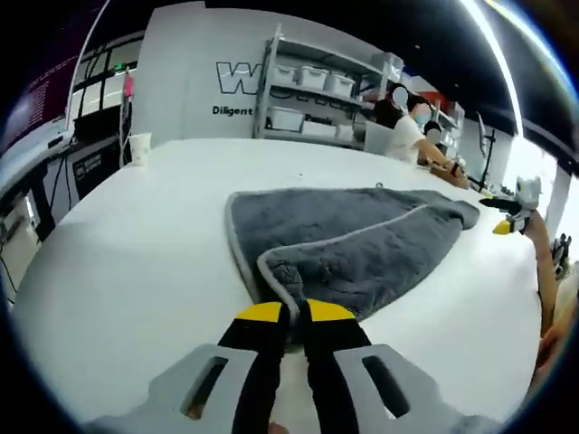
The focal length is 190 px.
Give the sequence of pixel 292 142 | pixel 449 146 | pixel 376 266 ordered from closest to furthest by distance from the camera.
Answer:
pixel 376 266
pixel 292 142
pixel 449 146

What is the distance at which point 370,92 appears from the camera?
8.267ft

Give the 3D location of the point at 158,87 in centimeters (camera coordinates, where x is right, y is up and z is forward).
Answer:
(-163.4, 157.0, 147.9)

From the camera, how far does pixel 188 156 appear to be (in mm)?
482

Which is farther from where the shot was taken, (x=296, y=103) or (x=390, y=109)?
(x=296, y=103)

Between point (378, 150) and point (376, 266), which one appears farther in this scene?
point (378, 150)

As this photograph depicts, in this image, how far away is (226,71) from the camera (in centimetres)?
182.3

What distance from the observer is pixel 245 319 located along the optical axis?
0.273 feet

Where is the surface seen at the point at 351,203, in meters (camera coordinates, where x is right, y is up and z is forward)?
(0.094, 0.021, 0.301)

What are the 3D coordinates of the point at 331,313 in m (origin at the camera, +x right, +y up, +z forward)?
(0.020, -0.051, 0.091)

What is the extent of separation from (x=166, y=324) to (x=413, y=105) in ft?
6.236

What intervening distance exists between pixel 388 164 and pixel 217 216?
0.924 metres

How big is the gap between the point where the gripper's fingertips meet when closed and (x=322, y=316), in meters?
0.041

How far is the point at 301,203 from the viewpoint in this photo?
273 mm

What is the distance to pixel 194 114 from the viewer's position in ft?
6.388

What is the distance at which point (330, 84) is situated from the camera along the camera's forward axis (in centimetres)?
184.8

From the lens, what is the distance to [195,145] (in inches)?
25.59

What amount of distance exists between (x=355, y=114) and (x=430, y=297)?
3.167 meters

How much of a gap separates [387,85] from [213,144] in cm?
278.7

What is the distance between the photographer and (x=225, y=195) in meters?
0.281

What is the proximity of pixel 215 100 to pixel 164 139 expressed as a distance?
82.3 cm

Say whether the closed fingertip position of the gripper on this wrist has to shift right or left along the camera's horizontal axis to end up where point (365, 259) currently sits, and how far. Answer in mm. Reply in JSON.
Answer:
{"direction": "right", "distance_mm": 73}

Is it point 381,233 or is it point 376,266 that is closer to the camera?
point 376,266

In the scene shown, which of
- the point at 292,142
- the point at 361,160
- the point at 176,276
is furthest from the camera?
the point at 292,142

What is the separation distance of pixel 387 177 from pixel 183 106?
2423 millimetres

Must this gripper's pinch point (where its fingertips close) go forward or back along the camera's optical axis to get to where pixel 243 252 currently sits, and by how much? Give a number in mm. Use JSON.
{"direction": "forward", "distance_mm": 45}

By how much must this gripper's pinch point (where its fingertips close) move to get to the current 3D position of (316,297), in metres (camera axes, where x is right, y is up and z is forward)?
(0.019, -0.008, 0.007)
